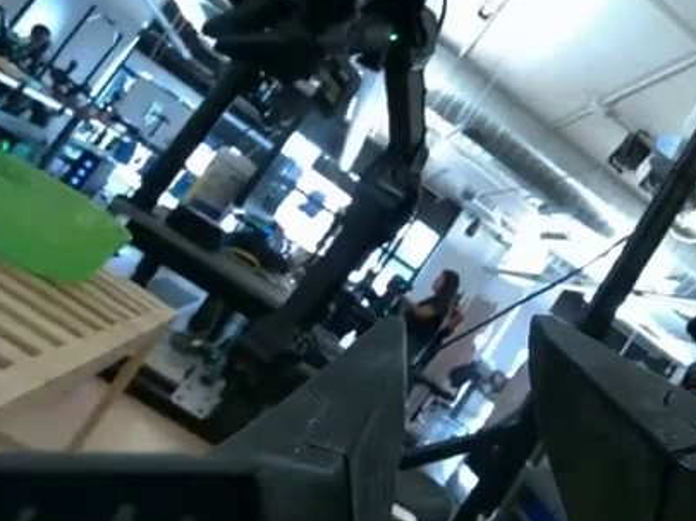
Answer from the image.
1. Sideways move to line up with the green bowl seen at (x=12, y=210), please. Report lengths in inches. Answer in JSON. Use signs: + is left.
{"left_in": 10.5}
2. If the gripper moves 7.3 inches in the direction it points, is it still short of the green bowl, or not? Answer in JSON.
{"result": true}
